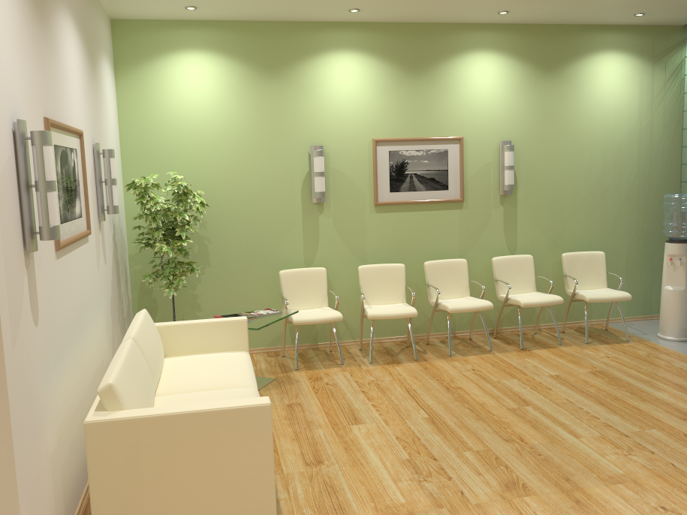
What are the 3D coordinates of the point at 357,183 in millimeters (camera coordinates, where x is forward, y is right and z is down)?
(6948, 141, -772)

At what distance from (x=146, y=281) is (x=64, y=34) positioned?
3035 mm

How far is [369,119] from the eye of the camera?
6.90m

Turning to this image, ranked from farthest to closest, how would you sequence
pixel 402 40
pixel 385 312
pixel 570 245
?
pixel 570 245 → pixel 402 40 → pixel 385 312

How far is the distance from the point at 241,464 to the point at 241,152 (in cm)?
403

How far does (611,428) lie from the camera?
15.4 feet

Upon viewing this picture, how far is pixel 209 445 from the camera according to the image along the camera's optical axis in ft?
10.5

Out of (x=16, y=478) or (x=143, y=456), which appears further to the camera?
(x=143, y=456)

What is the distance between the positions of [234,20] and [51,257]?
388cm

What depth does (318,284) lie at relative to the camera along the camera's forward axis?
681 centimetres

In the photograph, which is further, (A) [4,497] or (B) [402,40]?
(B) [402,40]

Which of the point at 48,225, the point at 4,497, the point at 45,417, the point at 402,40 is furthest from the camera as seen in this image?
the point at 402,40

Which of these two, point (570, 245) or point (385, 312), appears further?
point (570, 245)

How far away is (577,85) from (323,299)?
364 centimetres

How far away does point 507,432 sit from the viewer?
466 cm

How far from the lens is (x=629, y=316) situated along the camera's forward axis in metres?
7.78

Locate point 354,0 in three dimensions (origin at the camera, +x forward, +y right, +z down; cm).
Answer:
(590, 10, -228)

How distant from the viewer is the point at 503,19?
6.85m

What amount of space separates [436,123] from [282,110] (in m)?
1.63

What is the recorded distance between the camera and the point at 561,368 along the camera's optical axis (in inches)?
239

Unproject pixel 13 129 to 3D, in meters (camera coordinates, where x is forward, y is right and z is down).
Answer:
(2.87, -1.43, -0.55)

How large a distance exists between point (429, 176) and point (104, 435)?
4.78 m

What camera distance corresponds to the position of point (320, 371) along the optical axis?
6242mm
